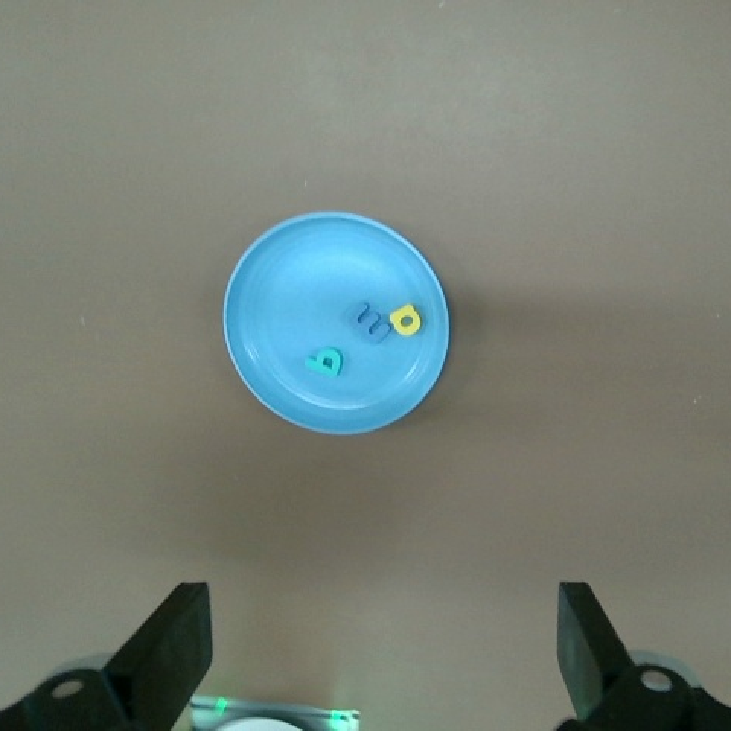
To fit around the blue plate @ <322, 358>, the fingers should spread 19.6 centimeters.
